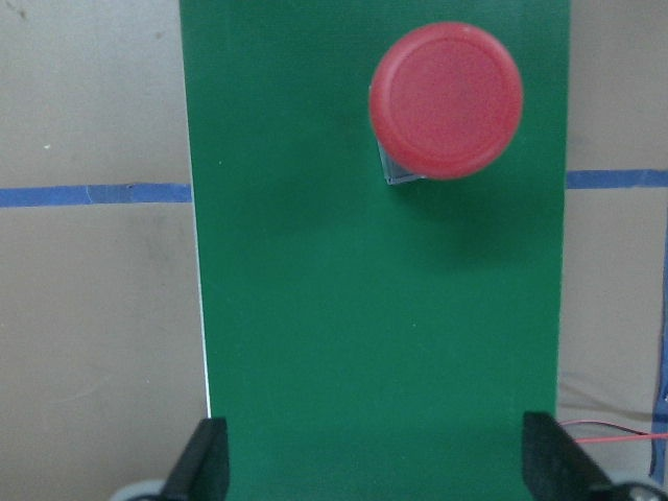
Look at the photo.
Measure the straight-line distance from the surface at (454, 342) to the red button at (446, 98). Answer: 4.4 inches
Find the distance between the surface at (3, 242) and the camera. Answer: 10.3 inches
Is the surface at (290, 323) at less than 5.1 inches from the camera? Answer: no
How far is the surface at (109, 101) from where the picture was taken? Answer: 10.0 inches
Compute the norm of the vector from the surface at (109, 101) to the surface at (361, 309). Answer: 6.8 inches
Give the 3D distance separating the surface at (290, 323) and the surface at (3, 242). Answer: 7.0 inches
How far from the camera would you say the red button at (446, 98) is? Answer: 5.0 inches
